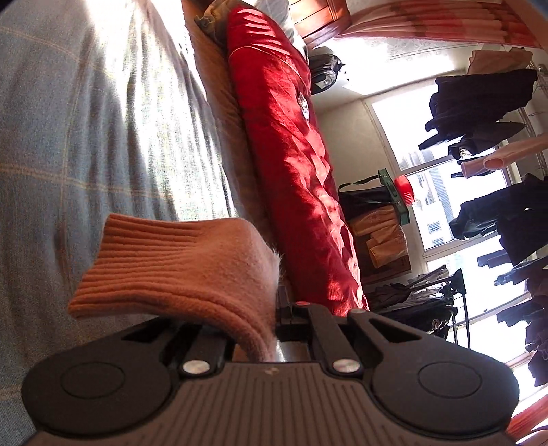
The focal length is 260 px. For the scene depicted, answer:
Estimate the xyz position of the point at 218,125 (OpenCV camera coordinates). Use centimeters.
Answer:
(-10.4, -20.9, 46.4)

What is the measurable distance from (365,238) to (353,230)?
91 millimetres

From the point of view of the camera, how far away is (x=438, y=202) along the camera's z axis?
186.7cm

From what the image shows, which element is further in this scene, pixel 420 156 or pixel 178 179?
pixel 420 156

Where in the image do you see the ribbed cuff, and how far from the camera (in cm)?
[171, 268], 9.1 cm

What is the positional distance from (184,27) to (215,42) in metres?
0.185

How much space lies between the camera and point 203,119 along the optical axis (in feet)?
1.354

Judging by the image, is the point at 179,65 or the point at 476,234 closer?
the point at 179,65

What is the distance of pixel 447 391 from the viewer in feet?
0.137

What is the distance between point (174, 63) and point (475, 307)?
269.0 centimetres

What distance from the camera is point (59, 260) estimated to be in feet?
0.459

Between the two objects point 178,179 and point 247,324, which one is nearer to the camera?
point 247,324

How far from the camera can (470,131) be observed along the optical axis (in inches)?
49.51

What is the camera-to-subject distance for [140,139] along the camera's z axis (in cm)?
25.9

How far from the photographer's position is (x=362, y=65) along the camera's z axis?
1.476 metres

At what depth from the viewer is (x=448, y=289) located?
1368 millimetres

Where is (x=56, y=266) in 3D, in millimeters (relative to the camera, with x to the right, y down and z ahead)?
(-157, 25, 136)

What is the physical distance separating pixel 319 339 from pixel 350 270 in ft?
2.161
